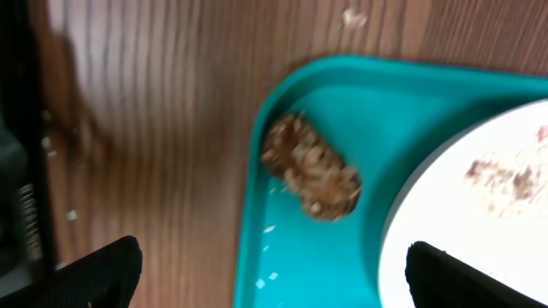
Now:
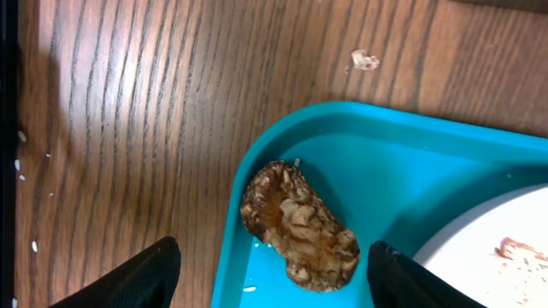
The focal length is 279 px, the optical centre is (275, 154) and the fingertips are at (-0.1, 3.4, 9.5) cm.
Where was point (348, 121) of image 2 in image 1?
[343, 74]
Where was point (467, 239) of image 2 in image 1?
[444, 165]
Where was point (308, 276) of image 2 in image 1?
[321, 208]
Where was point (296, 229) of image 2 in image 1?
[309, 168]
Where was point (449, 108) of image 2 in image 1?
[428, 53]
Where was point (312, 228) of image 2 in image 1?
[322, 166]
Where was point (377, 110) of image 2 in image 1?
[368, 63]
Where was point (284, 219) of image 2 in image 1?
[298, 161]
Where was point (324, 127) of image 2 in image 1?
[323, 81]
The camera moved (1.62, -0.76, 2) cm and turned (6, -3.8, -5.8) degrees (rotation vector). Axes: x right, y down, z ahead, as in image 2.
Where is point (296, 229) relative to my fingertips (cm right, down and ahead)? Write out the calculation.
Same point in image 1: (309, 168)
Lens distortion: small
Without the rotation = (309, 168) rotated by (-6, 3.8, 5.8) degrees = (325, 202)
Parallax in x = 325 - 296 = 29 px
Pixels from centre = 325 - 275 = 50 px
Depth = (focal length × move right - pixels from centre × move ahead) / parallax = (279 × 1.62 - 50 × 2) / 29 = (451.98 - 100) / 29 = 351.98 / 29 = 12.1 cm
Right of the camera = (x - centre x) × depth / focal length = (296 - 275) × 12.1 / 279 = 0.9 cm
Down from the camera = (y - centre y) × depth / focal length = (229 - 154) × 12.1 / 279 = 3.3 cm
Offset = (right, down, depth) - fingertips = (0.9, 3.3, 12.1) - (-0.1, 3.4, 9.5) = (1.0, -0.1, 2.6) cm
If I closed now, would that point be between the fingertips? no
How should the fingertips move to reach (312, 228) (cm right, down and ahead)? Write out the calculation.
Same point in image 1: (322, 166)
Lens distortion: small
Without the rotation = (322, 166) rotated by (-6, 3.8, 5.8) degrees = (339, 202)
Parallax in x = 339 - 312 = 27 px
Pixels from centre = 339 - 275 = 64 px
Depth = (focal length × move right - pixels from centre × move ahead) / parallax = (279 × 1.62 - 64 × 2) / 27 = (451.98 - 128) / 27 = 323.98 / 27 = 12.0 cm
Right of the camera = (x - centre x) × depth / focal length = (312 - 275) × 12.0 / 279 = 1.6 cm
Down from the camera = (y - centre y) × depth / focal length = (228 - 154) × 12.0 / 279 = 3.2 cm
Offset = (right, down, depth) - fingertips = (1.6, 3.2, 12.0) - (-0.1, 3.4, 9.5) = (1.7, -0.2, 2.5) cm
If I closed now, would that point be between the fingertips? no
